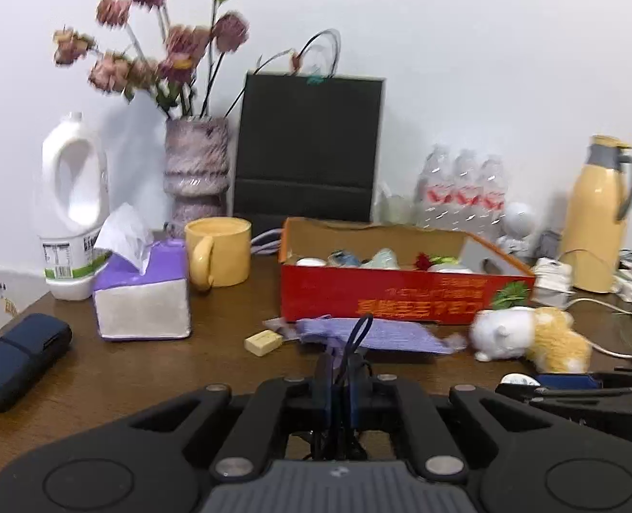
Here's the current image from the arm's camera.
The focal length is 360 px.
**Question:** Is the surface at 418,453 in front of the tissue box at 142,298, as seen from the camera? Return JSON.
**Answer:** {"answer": true}

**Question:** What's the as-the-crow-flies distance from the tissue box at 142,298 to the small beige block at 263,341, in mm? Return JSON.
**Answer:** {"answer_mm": 125}

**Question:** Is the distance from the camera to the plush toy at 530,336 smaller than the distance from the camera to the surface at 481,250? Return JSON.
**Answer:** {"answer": true}

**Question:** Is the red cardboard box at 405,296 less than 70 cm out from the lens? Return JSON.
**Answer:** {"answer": true}

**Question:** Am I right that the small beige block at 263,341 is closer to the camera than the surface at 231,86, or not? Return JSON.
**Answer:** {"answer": true}

